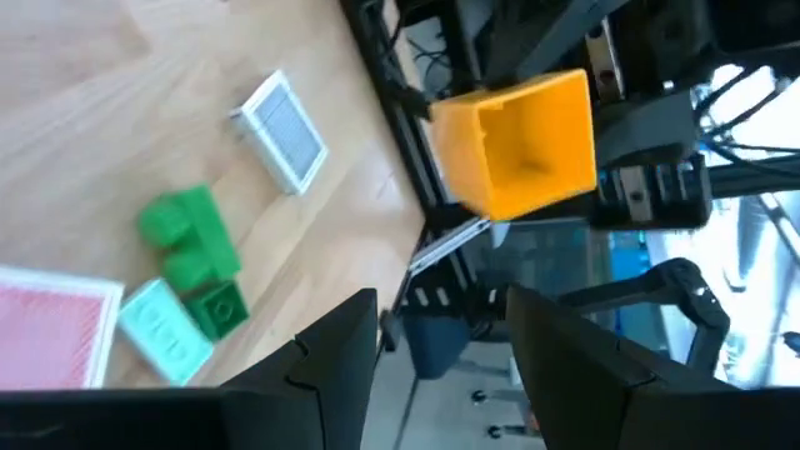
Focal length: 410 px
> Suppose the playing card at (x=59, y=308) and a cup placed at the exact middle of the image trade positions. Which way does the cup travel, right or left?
left
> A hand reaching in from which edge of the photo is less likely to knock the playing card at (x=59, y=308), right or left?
right
